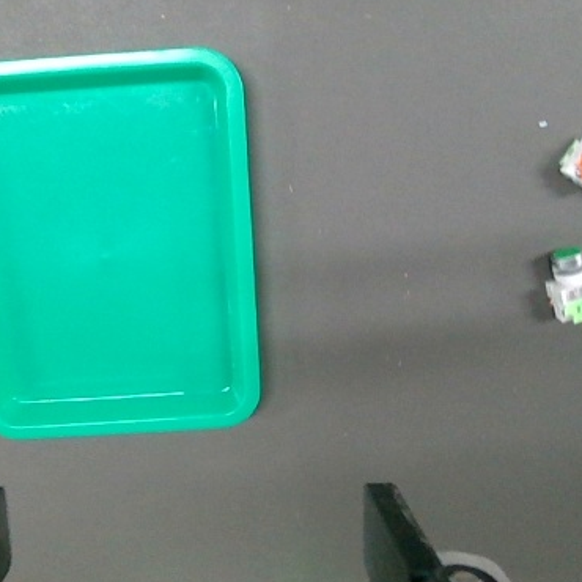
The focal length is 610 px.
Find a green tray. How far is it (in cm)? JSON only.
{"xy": [90, 176], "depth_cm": 52.9}
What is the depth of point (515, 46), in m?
0.501
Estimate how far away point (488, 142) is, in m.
0.523
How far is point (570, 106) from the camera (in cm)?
51.5
